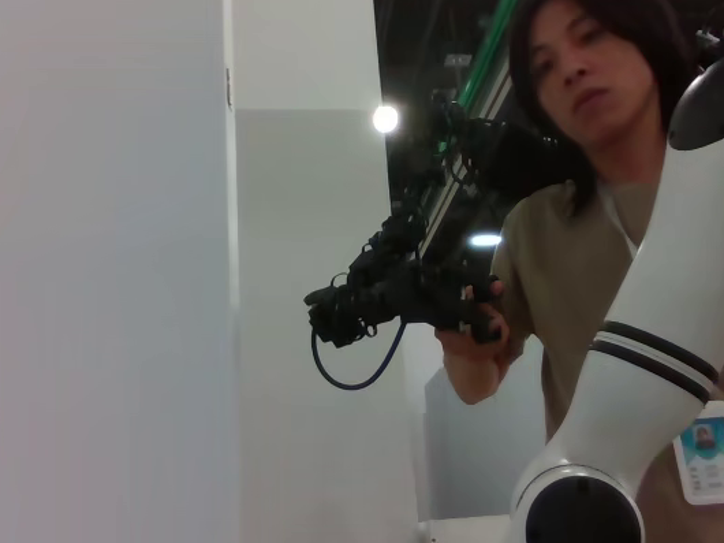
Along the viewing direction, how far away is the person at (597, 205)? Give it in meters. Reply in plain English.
1.09 m, roughly.
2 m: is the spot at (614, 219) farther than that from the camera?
no
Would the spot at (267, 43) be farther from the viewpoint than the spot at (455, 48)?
no
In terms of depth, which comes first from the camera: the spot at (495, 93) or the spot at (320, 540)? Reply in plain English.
Going with the spot at (320, 540).
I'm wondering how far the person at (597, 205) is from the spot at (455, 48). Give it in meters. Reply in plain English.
Looks like 3.96 m.
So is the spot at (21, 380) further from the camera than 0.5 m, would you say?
yes
